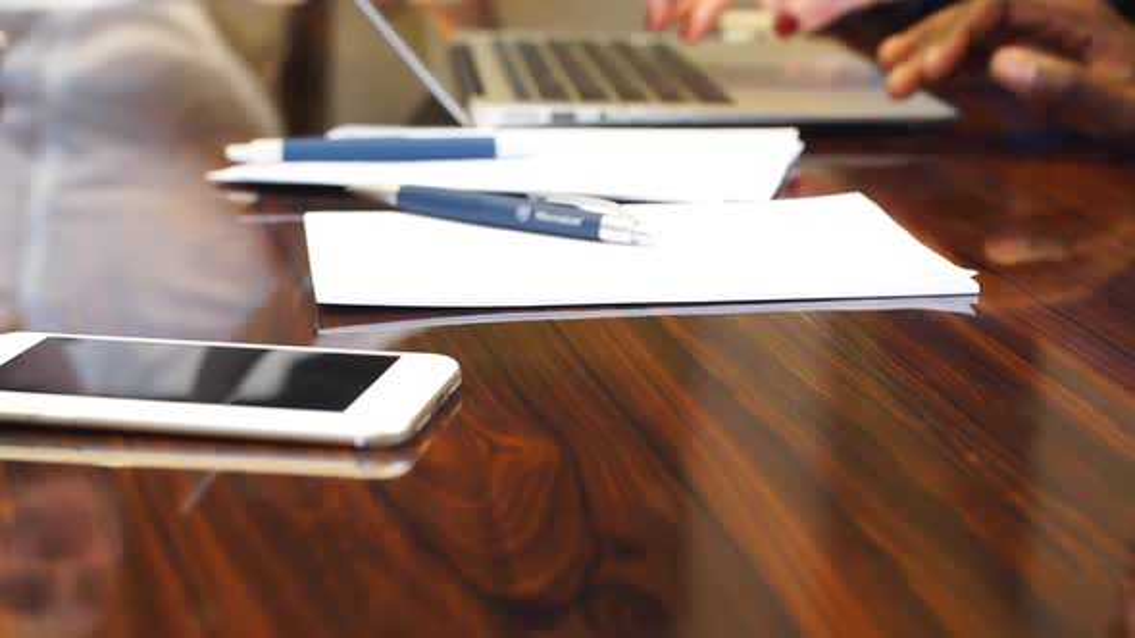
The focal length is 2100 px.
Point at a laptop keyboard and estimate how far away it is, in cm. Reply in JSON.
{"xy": [605, 72], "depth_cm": 113.2}
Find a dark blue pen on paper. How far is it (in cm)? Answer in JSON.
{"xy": [376, 148], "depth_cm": 89.4}
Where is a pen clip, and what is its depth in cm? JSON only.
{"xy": [581, 202], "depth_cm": 80.7}
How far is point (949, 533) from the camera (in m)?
0.588
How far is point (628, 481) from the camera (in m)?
0.612
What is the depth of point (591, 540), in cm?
58.5
